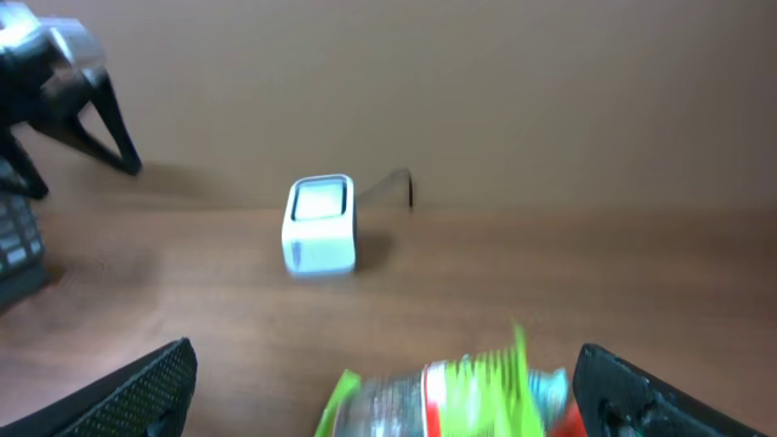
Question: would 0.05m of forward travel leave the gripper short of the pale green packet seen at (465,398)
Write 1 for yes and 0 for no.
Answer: 1

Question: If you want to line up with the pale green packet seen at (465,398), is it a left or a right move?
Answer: I'd say right.

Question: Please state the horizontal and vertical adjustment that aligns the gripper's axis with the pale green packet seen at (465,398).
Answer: Go 0.047m right and 0.123m down.

